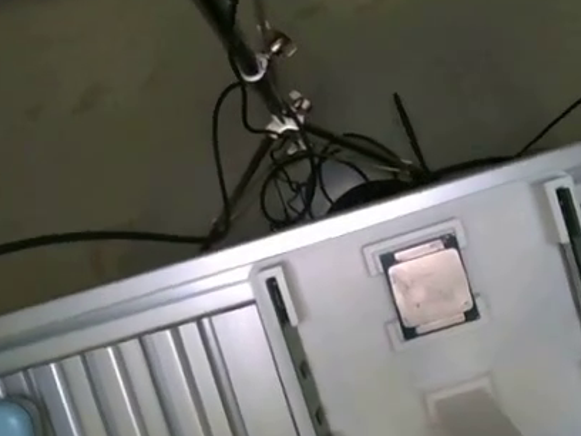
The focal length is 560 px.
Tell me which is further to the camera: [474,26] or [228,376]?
[474,26]

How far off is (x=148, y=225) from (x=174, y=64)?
0.35m

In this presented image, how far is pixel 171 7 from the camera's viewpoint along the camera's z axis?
1.24 m

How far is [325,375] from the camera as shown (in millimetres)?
334

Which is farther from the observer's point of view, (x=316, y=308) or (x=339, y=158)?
(x=339, y=158)

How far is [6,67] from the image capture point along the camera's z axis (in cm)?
126.2

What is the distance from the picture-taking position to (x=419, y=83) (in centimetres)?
117.0

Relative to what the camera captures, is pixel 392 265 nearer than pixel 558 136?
Yes

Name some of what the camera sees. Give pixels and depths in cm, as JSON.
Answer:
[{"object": "ribbed tabletop", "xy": [140, 399], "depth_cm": 35.2}, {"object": "ram", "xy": [292, 356], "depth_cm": 31.1}, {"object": "processor chip", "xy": [426, 287], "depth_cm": 31.6}, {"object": "white holder", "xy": [494, 342], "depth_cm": 32.5}]

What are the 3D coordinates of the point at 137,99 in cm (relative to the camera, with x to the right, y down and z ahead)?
(-32.8, -25.3, 123.4)

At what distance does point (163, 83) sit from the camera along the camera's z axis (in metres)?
1.23

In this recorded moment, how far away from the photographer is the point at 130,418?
13.88 inches

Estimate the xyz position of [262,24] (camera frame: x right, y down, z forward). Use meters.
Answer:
(-0.054, -0.380, 1.140)

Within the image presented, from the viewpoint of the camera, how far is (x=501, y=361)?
1.064 ft

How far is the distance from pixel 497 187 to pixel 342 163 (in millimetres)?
850

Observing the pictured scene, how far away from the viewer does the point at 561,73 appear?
1144mm

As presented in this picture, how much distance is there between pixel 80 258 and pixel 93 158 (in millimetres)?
218

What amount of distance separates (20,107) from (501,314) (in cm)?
121.0
